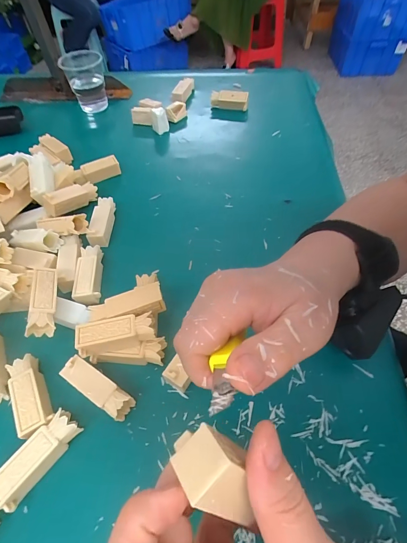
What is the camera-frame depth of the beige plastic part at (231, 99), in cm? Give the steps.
Opposite edges: (210, 98), (248, 101)
Real size across the view: about 6.3 cm
Size in the image = sqrt((248 - 210)^2 + (101 - 98)^2) = 38 px
Focal length: about 300 px
Distance from the camera = focal length * real size / size in the image = 300 * 6.3 / 38 = 49.7 cm
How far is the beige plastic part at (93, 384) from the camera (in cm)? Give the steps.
Opposite edges: (65, 363), (128, 412)
Real size across the view: about 6.4 cm
Size in the image = sqrt((128 - 65)^2 + (412 - 363)^2) = 80 px
Distance from the camera = focal length * real size / size in the image = 300 * 6.4 / 80 = 24.0 cm
